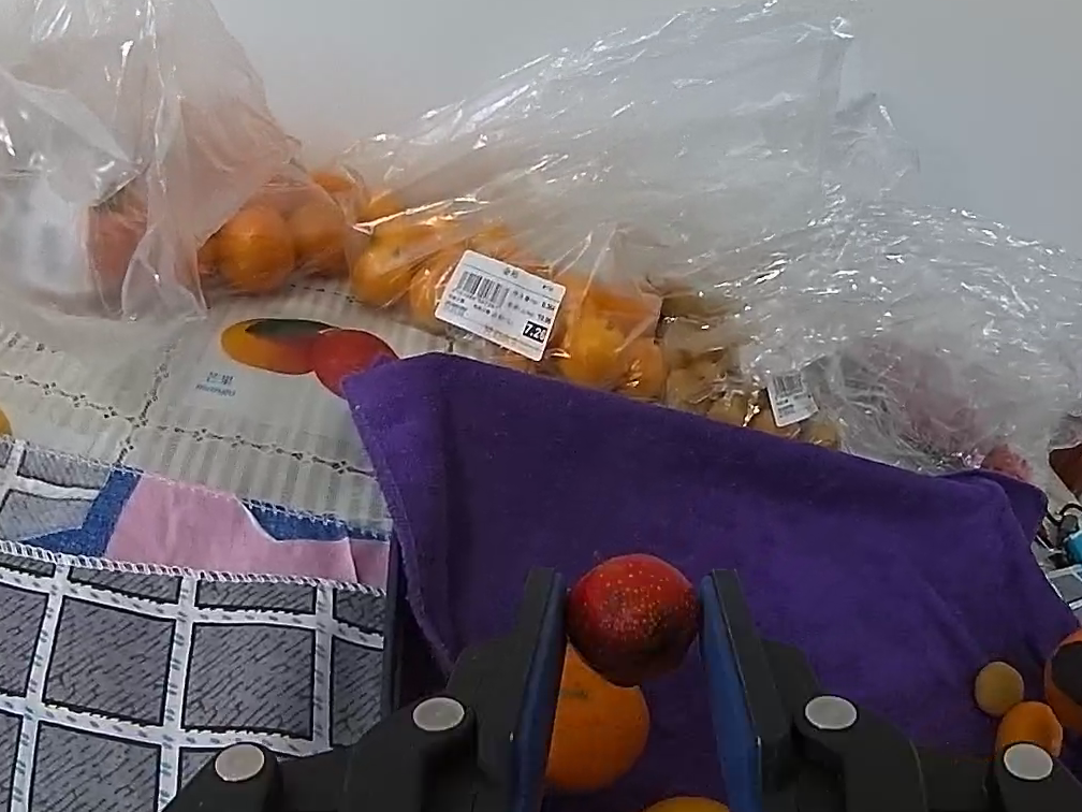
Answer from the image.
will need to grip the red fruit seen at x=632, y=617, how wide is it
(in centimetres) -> About 2.3 centimetres across.
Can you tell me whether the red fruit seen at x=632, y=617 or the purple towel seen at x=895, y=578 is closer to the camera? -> I'd say the red fruit.
